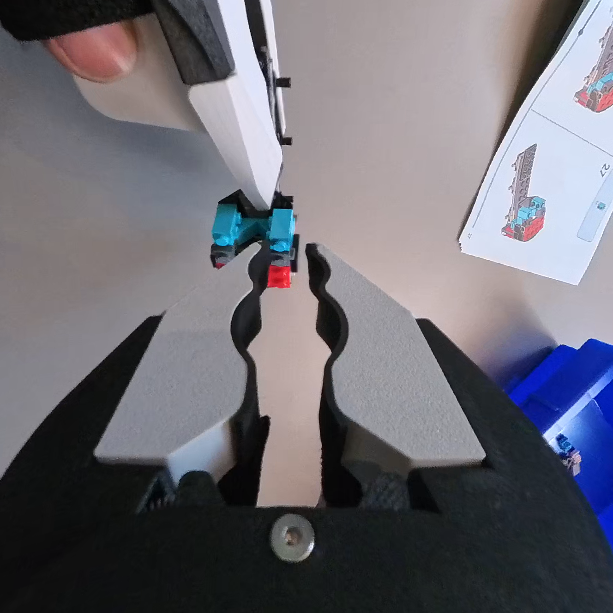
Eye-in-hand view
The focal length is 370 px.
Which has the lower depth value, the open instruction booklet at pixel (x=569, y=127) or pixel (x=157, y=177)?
Pixel (x=157, y=177)
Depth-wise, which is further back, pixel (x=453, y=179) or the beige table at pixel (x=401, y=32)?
Pixel (x=453, y=179)
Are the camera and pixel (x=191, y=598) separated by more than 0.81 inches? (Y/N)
Y
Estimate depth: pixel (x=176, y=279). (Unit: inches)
8.3 inches
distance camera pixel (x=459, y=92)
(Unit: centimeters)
22.4 centimeters
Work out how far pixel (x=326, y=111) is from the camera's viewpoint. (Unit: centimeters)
20.4 centimeters
